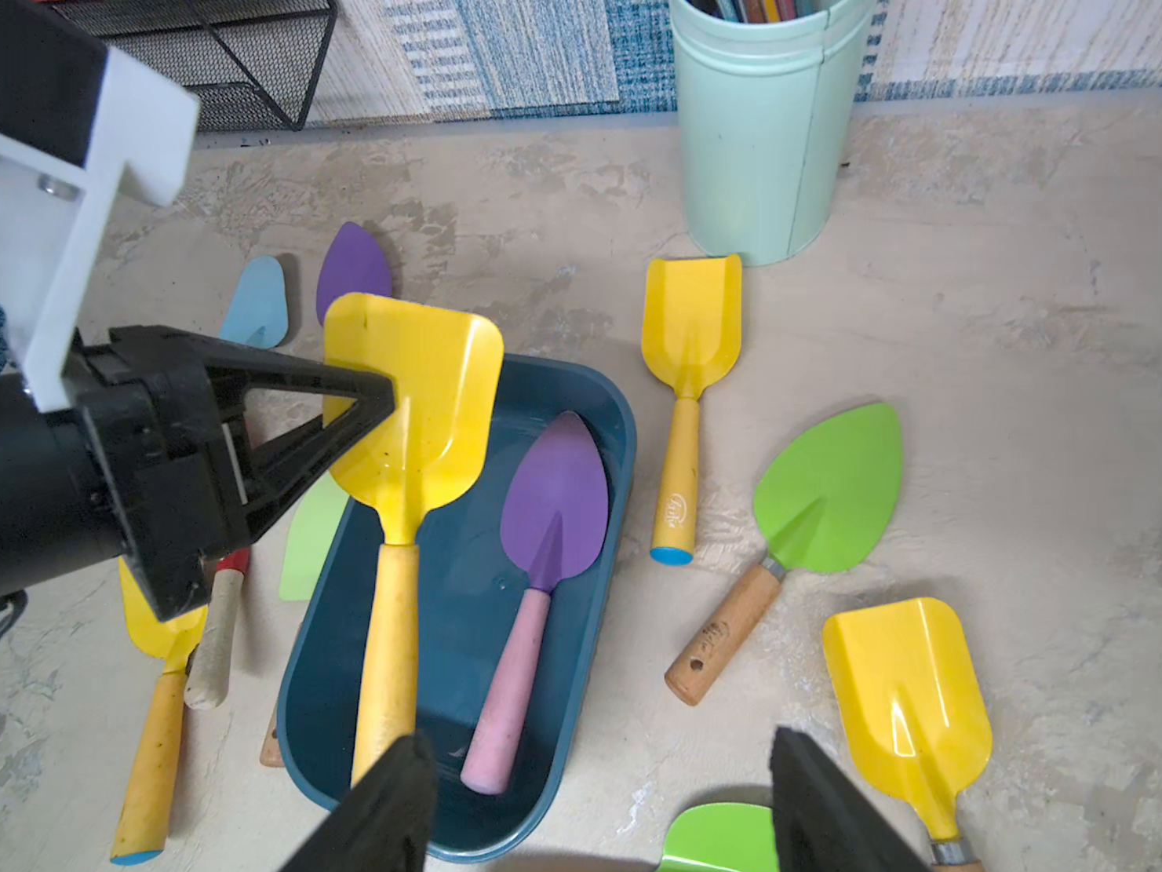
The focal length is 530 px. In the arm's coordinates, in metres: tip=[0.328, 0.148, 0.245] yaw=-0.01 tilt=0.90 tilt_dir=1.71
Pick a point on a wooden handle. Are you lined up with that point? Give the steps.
Wooden handle: pixel (712, 645)
Going straight down, the gripper lands at: (676, 738)
Offset right in the image ≈ 0.025 m
Offset up in the image ≈ 0.043 m
Image right, in the arm's axes = (cos(yaw), sin(yaw)) = (cos(-0.01), sin(-0.01)) = (1.000, -0.010)
Image up, in the arm's axes = (-sin(yaw), cos(yaw)) = (0.010, 1.000)
Move = offset right × image right + offset up × image up = 0.025 × (1.000, -0.010) + 0.043 × (0.010, 1.000) = (0.025, 0.043) m
Goal = tip + move = (0.328, 0.148) + (0.025, 0.043) = (0.353, 0.191) m
Length of the move = √(0.025² + 0.043²) = 0.050 m
Lined up (within 0.02 m)? 0.050 ≥ 0.02, so no
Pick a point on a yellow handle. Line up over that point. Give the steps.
Yellow handle: pixel (388, 681)
Going straight down, the gripper lands at: (676, 738)
Offset right in the image ≈ -0.107 m
Offset up in the image ≈ 0.021 m
Image right, in the arm's axes = (cos(yaw), sin(yaw)) = (cos(-0.01), sin(-0.01)) = (1.000, -0.010)
Image up, in the arm's axes = (-sin(yaw), cos(yaw)) = (0.010, 1.000)
Move = offset right × image right + offset up × image up = -0.107 × (1.000, -0.010) + 0.021 × (0.010, 1.000) = (-0.107, 0.022) m
Goal = tip + move = (0.328, 0.148) + (-0.107, 0.022) = (0.221, 0.170) m
Length of the move = √((-0.107)² + 0.022²) = 0.109 m
Already lined up (within 0.02 m)? 0.109 ≥ 0.02, so no
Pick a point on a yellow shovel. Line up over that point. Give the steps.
Yellow shovel: pixel (409, 468)
Going straight down, the gripper lands at: (676, 738)
Offset right in the image ≈ -0.102 m
Offset up in the image ≈ 0.102 m
Image right, in the arm's axes = (cos(yaw), sin(yaw)) = (cos(-0.01), sin(-0.01)) = (1.000, -0.010)
Image up, in the arm's axes = (-sin(yaw), cos(yaw)) = (0.010, 1.000)
Move = offset right × image right + offset up × image up = -0.102 × (1.000, -0.010) + 0.102 × (0.010, 1.000) = (-0.101, 0.103) m
Goal = tip + move = (0.328, 0.148) + (-0.101, 0.103) = (0.227, 0.251) m
Length of the move = √((-0.101)² + 0.103²) = 0.144 m
Already lined up (within 0.02 m)? 0.144 ≥ 0.02, so no
